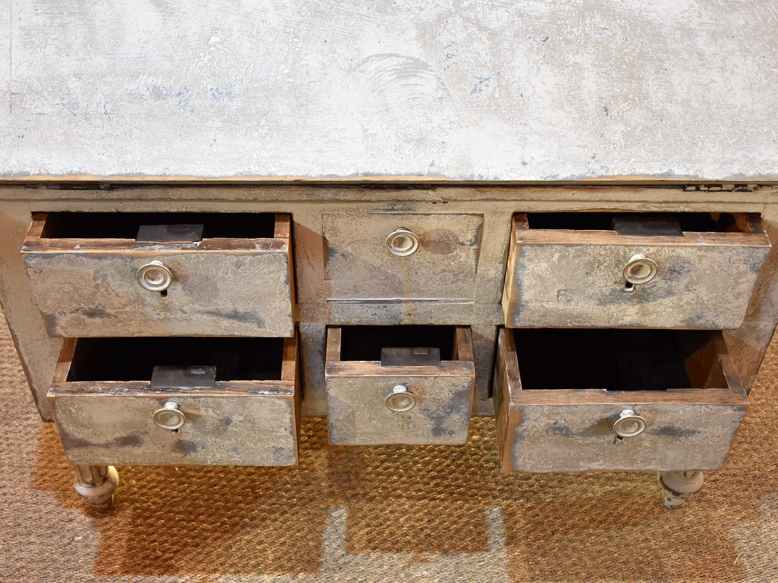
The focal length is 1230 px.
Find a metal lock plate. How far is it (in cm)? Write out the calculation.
Pixel: (184, 377)
Edge pixels: (151, 377), (215, 376)
Apparent size = √((215 - 151)² + (377 - 376)²) = 64 px
Physical size ≈ 8.4 cm
Depth = focal length × physical size / apparent size = 1230 × 8.4 / 64 = 161.4 cm
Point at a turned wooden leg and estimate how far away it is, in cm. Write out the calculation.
Pixel: (96, 484)
Edge pixels: (78, 463), (113, 503)
Apparent size = √((113 - 78)² + (503 - 463)²) = 53 px
Physical size ≈ 7.5 cm
Depth = focal length × physical size / apparent size = 1230 × 7.5 / 53 = 174.1 cm
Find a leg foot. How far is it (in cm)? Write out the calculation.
Pixel: (679, 486)
Edge pixels: (662, 493), (702, 476)
Apparent size = √((702 - 662)² + (493 - 476)²) = 43 px
Physical size ≈ 6.2 cm
Depth = focal length × physical size / apparent size = 1230 × 6.2 / 43 = 177.3 cm
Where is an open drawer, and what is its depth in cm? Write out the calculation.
Pixel: (162, 273)
Edge pixels: (29, 270), (293, 278)
Apparent size = √((293 - 29)² + (278 - 270)²) = 264 px
Physical size ≈ 32.8 cm
Depth = focal length × physical size / apparent size = 1230 × 32.8 / 264 = 152.8 cm
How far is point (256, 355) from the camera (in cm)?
182.6
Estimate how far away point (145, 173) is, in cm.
148.4
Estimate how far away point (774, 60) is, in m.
1.55
